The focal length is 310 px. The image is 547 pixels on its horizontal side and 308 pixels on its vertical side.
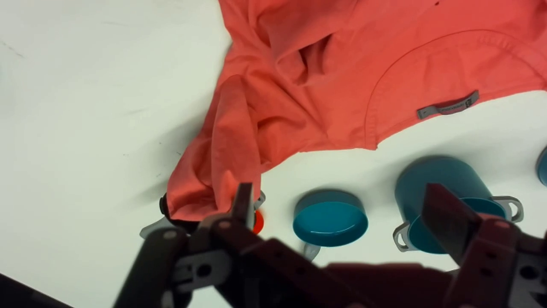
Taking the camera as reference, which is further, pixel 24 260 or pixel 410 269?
pixel 24 260

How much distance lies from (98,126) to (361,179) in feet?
1.213

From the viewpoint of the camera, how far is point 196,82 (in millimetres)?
368

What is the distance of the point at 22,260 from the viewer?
62.4cm

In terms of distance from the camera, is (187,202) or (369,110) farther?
(369,110)

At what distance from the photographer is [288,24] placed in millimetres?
296

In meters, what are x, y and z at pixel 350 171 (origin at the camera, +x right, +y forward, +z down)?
(0.108, 0.451, 0.024)

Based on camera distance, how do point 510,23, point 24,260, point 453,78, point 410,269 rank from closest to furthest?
point 410,269, point 510,23, point 453,78, point 24,260

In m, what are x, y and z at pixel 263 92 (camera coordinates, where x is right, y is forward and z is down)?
(-0.013, 0.360, -0.072)

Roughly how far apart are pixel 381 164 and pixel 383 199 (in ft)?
0.251

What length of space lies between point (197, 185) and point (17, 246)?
0.489 metres

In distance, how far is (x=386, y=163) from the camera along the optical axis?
44.0 centimetres

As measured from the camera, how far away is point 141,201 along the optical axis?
50.7cm

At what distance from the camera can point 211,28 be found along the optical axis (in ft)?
1.076

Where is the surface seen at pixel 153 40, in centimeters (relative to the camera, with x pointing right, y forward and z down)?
(-13.1, 33.6, -12.3)

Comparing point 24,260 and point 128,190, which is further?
point 24,260

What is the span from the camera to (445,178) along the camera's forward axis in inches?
15.39

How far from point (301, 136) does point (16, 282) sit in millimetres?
819

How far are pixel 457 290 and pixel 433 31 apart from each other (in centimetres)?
31.3

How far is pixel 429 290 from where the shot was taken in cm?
8.6

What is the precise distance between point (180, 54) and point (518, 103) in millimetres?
398

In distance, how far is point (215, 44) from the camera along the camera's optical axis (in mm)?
339

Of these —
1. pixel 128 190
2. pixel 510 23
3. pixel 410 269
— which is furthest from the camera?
pixel 128 190
